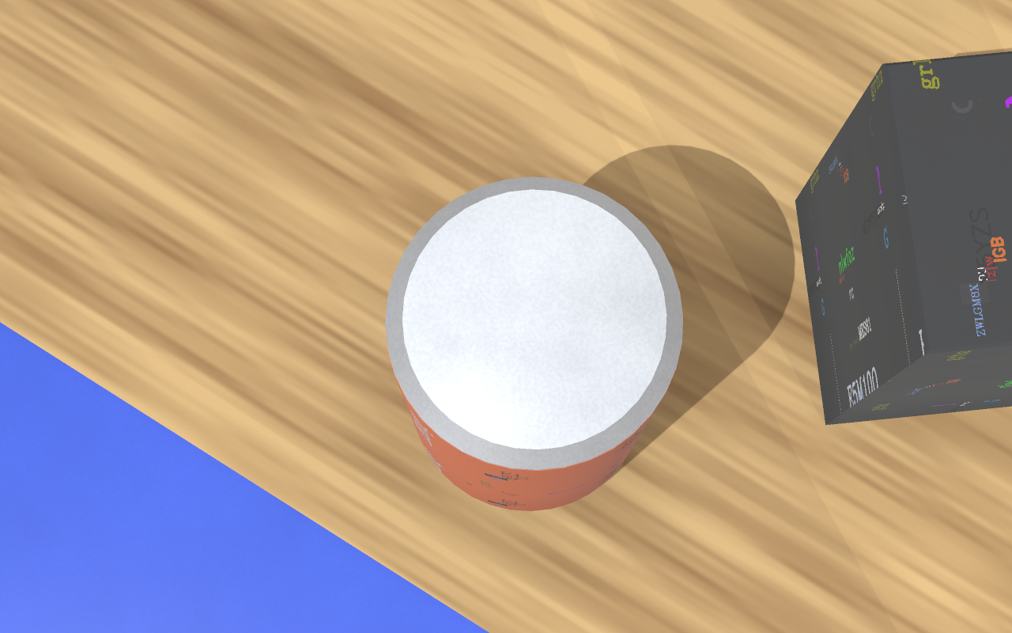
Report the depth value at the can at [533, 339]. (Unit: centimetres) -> 39 centimeters
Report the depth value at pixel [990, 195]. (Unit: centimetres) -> 39 centimeters
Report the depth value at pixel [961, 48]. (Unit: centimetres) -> 53 centimeters
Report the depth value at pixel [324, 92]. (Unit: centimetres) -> 52 centimeters
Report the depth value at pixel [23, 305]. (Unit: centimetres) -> 51 centimeters
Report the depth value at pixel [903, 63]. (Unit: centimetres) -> 40 centimeters
